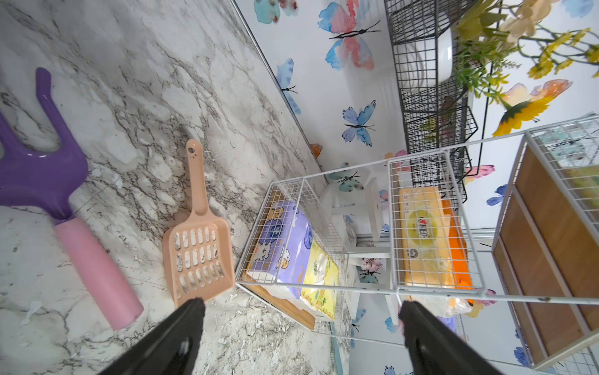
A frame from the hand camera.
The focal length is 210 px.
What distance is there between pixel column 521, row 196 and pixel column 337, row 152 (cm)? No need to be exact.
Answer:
44 centimeters
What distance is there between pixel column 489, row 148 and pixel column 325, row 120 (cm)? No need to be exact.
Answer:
43 centimeters
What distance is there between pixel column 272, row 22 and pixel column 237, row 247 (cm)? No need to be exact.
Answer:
43 centimeters
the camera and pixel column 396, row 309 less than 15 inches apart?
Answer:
no
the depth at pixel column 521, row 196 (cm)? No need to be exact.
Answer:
30 centimeters
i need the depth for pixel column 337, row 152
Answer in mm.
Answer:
677 millimeters
